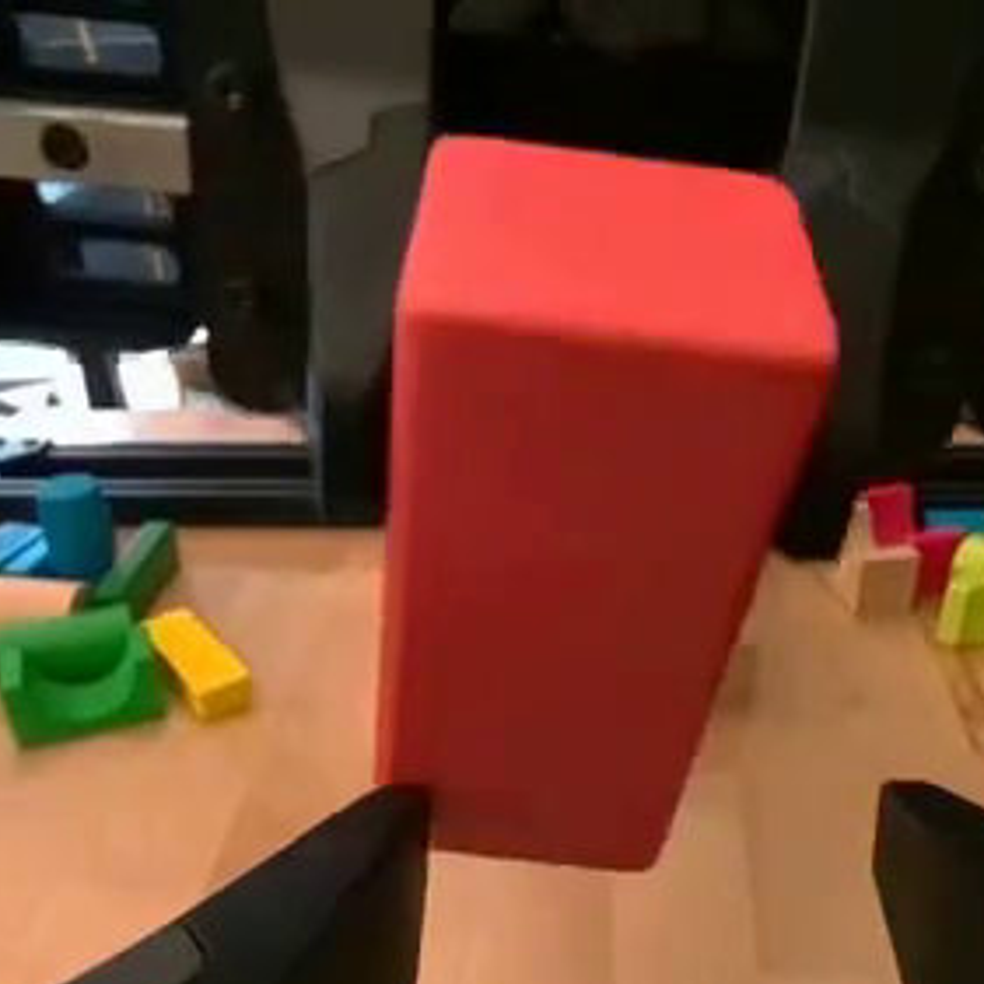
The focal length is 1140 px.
The way the green block at <71, 663> must go, vertically in the frame, to land at the red rectangular block at <618, 344> is up.
For the red rectangular block at <618, 344> to get to the green block at <71, 663>, it must be dragged across the image to the left.
the green block at <71, 663> is the destination; in depth from the camera, the red rectangular block at <618, 344> goes farther
